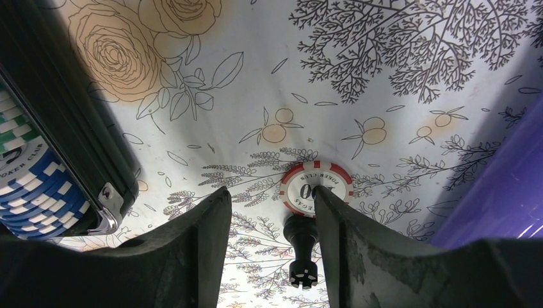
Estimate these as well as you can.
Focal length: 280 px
Operator: Is the gripper pointing at the red-and-white chip tightly enough, meaning within 2 inches? Yes or no?
Robot: Yes
Operator: In this picture, how far from the camera is the red-and-white chip? Use inches.
Robot: 5.7 inches
